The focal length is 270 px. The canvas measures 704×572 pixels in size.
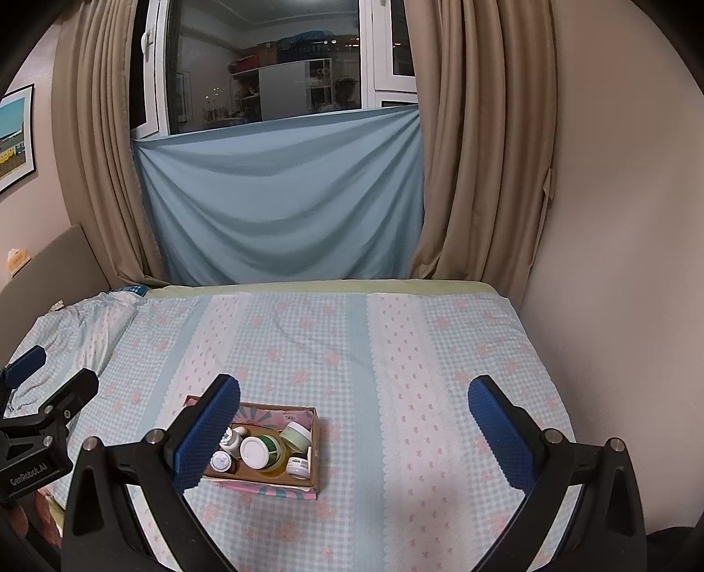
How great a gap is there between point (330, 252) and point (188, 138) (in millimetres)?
787

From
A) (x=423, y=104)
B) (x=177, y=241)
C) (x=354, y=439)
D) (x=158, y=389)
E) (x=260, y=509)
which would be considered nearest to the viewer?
(x=260, y=509)

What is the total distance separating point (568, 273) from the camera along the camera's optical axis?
0.676 metres

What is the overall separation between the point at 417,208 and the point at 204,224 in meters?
0.903

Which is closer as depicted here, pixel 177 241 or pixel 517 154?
pixel 517 154

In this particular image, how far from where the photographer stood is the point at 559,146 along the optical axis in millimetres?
601

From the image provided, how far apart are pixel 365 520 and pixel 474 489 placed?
220 millimetres

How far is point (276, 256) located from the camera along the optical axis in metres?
1.119

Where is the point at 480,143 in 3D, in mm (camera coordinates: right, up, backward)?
(417, 501, -687)

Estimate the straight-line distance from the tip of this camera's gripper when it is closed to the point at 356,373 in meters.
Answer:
0.538

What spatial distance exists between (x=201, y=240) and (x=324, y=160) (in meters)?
0.637

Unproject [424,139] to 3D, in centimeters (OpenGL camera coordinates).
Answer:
(24.2, 52.6, -75.2)

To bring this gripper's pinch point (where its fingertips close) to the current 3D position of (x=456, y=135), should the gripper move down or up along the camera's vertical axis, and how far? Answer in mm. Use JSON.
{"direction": "up", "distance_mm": 546}

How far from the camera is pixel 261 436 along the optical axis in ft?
1.502

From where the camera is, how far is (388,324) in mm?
768

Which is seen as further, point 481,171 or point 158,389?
point 481,171

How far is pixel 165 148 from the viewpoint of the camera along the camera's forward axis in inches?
31.33

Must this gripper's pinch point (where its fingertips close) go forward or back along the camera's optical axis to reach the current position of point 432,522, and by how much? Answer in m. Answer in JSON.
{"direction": "forward", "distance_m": 0.223}

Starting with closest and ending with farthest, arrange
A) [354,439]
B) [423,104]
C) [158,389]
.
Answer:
[354,439] < [158,389] < [423,104]

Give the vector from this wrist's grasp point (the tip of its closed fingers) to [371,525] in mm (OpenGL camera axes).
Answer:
(36, -375, -234)

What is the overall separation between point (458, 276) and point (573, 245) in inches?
18.21

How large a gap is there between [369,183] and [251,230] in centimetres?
51.7

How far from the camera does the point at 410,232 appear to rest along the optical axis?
106.8 cm

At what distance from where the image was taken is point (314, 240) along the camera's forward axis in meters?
1.083

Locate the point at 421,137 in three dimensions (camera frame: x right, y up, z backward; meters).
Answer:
(0.257, 0.586, -0.828)

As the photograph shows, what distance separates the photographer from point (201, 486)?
402 millimetres

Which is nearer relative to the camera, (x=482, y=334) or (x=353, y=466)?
(x=353, y=466)
